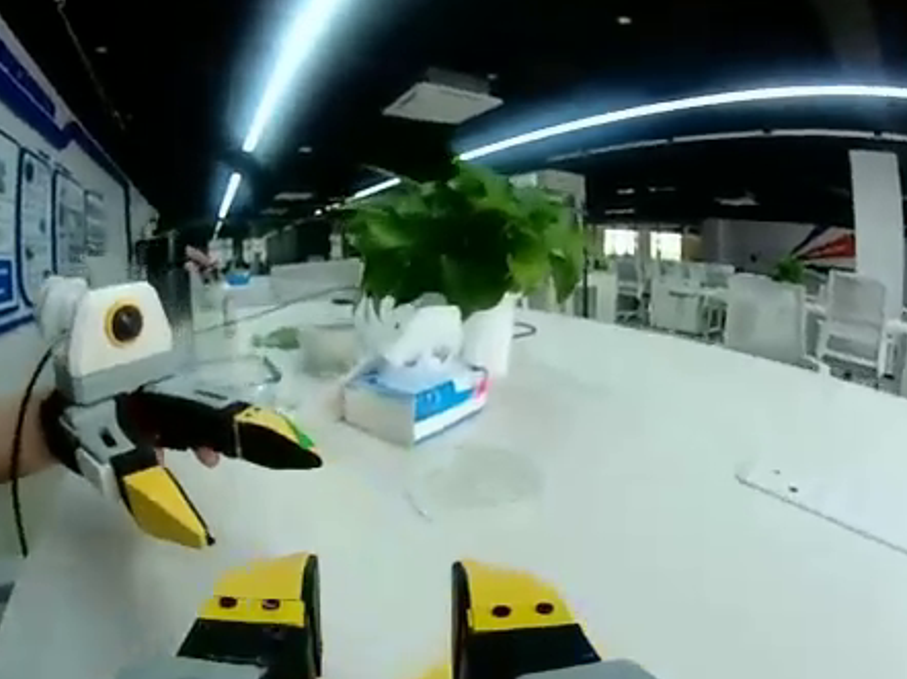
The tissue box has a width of 3.0 inches.
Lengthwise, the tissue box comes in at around 6.2 inches.
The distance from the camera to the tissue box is 16.4 inches.
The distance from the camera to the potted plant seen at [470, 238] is 21.0 inches.
